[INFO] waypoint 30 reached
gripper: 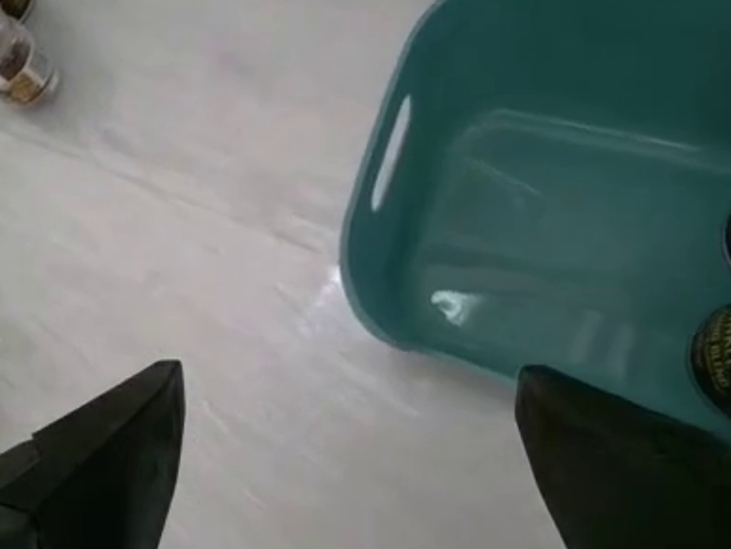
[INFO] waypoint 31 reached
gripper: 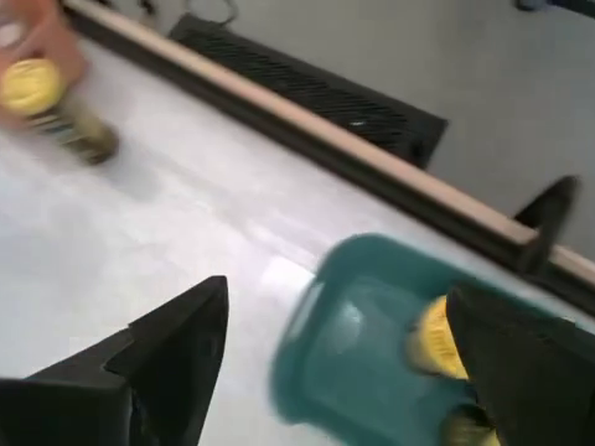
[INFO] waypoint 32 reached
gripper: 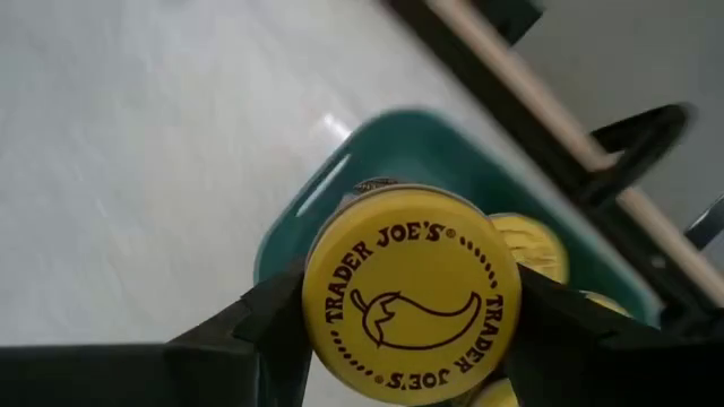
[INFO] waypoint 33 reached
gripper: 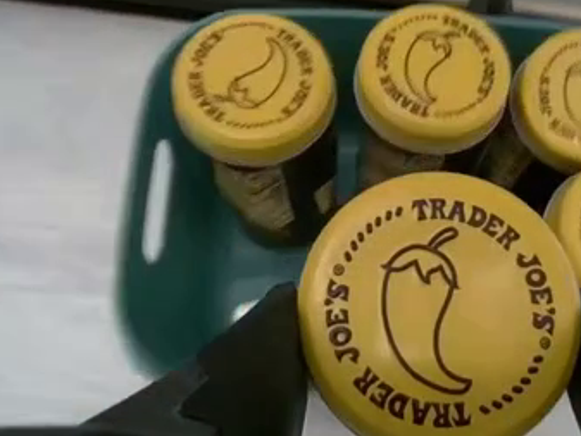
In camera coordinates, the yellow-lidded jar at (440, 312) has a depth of 8.4 cm.
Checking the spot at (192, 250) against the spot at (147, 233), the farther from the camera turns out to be the spot at (192, 250).
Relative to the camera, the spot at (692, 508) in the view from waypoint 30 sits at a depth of 7.0 cm.
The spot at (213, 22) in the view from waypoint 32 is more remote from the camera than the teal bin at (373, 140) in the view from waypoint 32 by 5.5 cm.
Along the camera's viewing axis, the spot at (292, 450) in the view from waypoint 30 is 27.4 cm out.
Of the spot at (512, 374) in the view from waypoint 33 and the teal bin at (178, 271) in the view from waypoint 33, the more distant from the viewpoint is the teal bin at (178, 271) in the view from waypoint 33.
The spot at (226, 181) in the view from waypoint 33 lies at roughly 20.7 cm from the camera.
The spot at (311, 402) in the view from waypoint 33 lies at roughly 24.5 cm from the camera.
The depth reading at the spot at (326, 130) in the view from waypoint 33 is 18.8 cm.
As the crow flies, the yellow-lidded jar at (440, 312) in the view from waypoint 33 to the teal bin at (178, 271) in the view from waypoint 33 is 16.5 cm.
